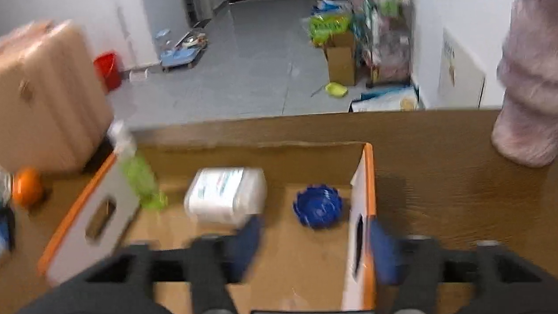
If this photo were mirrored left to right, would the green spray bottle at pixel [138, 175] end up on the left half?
No

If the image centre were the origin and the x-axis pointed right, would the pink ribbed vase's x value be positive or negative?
Positive

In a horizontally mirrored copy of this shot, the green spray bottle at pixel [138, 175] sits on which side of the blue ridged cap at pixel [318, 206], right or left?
Right

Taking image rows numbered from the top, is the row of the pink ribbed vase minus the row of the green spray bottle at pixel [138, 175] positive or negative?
Negative

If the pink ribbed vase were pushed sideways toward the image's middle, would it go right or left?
Left

